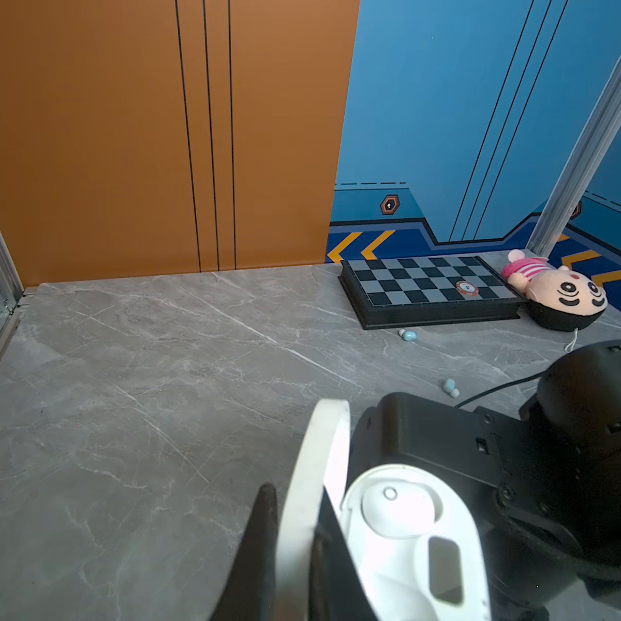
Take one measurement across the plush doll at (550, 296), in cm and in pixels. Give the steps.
Actual span ≈ 10.8 cm
Edge pixels: (539, 324), (563, 266)
Span in pixels = √((563 - 539)² + (324 - 266)²) = 63 px
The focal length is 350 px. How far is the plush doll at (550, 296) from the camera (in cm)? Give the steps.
Depth = focal length · actual span / span in pixels = 350 · 10.8 / 63 = 60.0 cm
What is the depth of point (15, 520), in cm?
34.3
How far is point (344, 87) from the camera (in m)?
0.598
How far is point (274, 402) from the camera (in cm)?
47.0
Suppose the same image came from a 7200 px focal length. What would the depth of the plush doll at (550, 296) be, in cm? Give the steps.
Depth = focal length · actual span / span in pixels = 7200 · 10.8 / 63 = 1234.3 cm
